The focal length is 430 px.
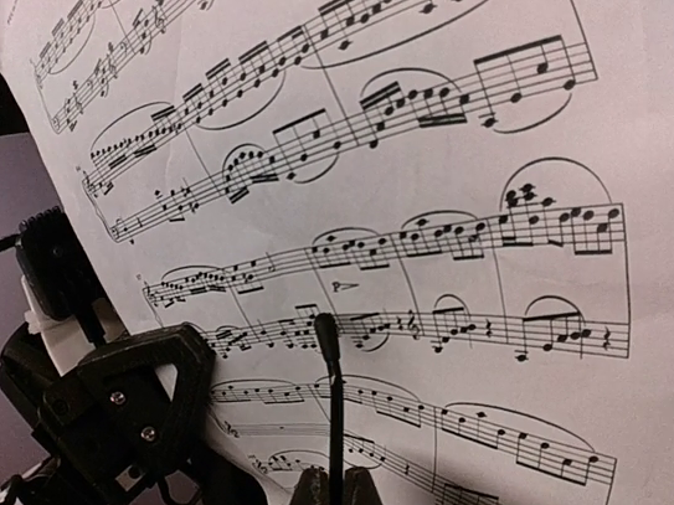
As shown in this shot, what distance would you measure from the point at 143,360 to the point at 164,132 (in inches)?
3.61

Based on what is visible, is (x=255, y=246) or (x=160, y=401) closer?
(x=255, y=246)

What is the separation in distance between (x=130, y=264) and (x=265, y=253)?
2.73 inches

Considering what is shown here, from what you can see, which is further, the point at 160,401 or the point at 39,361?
the point at 39,361

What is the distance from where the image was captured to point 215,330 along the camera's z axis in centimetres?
13.0

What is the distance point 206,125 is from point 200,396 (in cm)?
10.0

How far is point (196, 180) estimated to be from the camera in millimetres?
104

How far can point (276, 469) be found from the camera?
15.2cm

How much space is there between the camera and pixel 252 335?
0.12m

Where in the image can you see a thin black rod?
(334, 393)

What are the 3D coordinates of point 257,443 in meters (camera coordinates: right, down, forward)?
(-0.030, 0.072, 0.148)

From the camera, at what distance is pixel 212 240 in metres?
0.11

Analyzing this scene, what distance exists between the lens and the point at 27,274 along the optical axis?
0.548 ft

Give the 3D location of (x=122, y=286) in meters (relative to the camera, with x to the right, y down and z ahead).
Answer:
(-0.084, 0.013, 0.152)

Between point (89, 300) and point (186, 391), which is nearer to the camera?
point (186, 391)

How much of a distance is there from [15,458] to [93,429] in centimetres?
67.9

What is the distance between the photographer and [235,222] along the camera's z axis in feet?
0.34

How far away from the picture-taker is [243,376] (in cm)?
13.2
